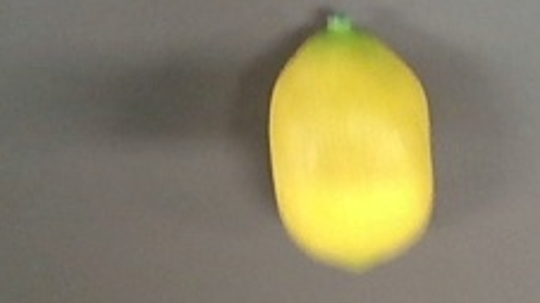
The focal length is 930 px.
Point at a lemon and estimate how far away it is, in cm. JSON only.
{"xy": [352, 158], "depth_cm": 31.9}
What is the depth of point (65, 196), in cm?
38.5
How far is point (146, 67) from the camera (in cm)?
36.7
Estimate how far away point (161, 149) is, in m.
0.379
